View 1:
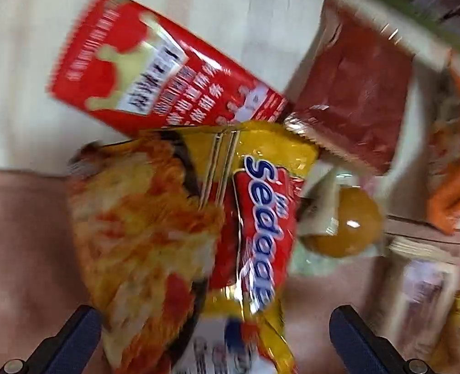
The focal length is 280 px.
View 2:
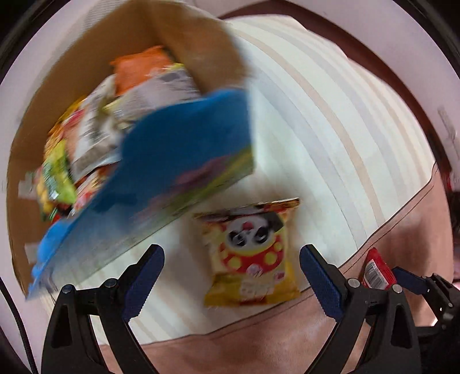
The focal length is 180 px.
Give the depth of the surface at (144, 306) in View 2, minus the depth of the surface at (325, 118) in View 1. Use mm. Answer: 22 mm.
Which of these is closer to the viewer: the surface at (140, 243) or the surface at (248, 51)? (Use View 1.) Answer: The surface at (140, 243).
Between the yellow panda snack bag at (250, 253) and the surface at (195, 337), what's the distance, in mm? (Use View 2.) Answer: 125 mm.
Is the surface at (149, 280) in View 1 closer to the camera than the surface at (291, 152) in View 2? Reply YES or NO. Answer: YES.
